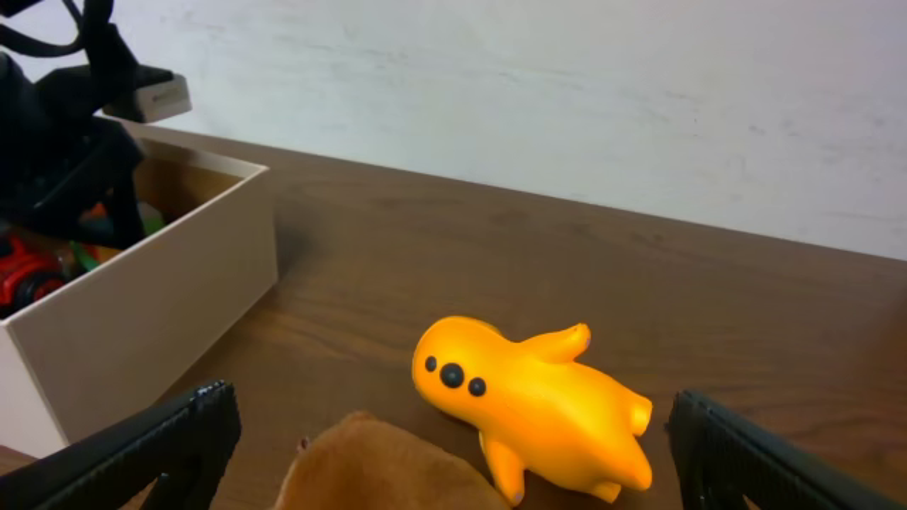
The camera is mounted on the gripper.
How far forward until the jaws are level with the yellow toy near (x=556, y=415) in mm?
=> Roughly 108 millimeters
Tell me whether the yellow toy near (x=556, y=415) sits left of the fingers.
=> No
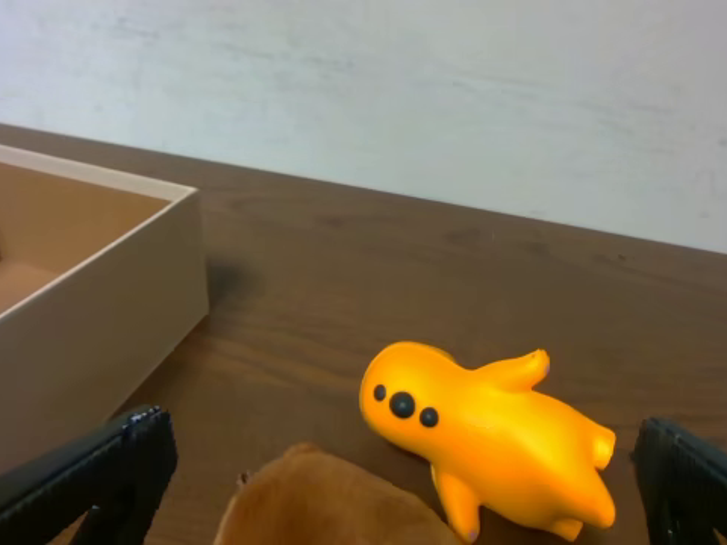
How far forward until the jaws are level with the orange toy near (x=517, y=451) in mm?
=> Roughly 106 millimeters
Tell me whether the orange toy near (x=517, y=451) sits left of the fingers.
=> No
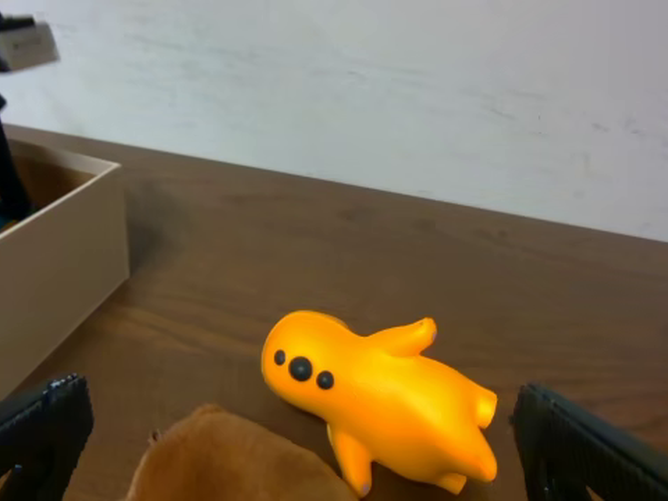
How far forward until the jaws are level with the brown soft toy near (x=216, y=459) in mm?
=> Roughly 67 millimeters
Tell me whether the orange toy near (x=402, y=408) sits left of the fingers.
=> No
